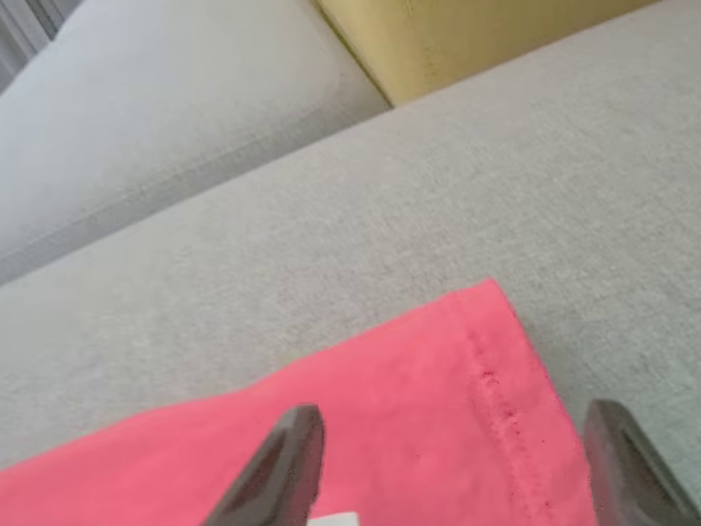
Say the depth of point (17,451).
roughly 24.2 centimetres

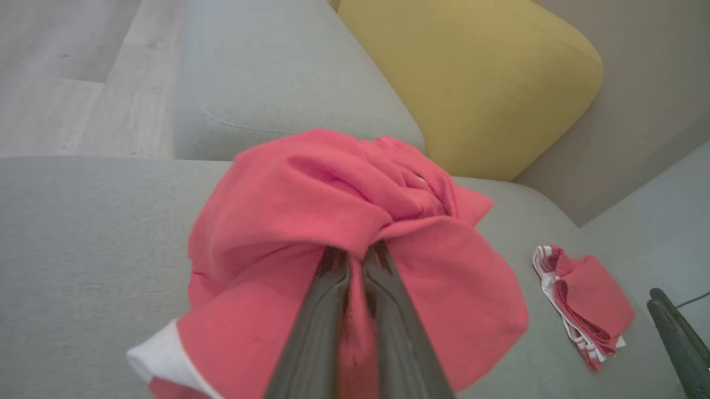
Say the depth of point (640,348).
roughly 44.8 centimetres

